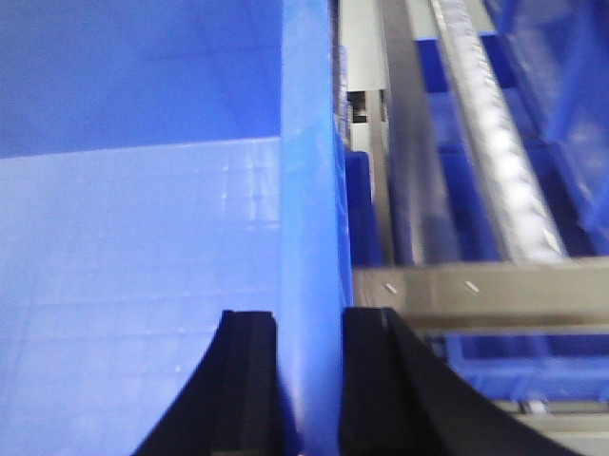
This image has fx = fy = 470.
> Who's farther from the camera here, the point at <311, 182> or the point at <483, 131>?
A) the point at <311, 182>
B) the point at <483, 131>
B) the point at <483, 131>
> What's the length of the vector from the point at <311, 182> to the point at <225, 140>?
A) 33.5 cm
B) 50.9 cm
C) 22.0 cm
C) 22.0 cm
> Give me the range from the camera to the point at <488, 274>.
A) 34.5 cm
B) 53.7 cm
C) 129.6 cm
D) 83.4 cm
A) 34.5 cm
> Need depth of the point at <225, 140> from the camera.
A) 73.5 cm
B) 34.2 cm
B) 34.2 cm
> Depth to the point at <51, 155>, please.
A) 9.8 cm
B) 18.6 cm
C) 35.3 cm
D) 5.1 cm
C) 35.3 cm
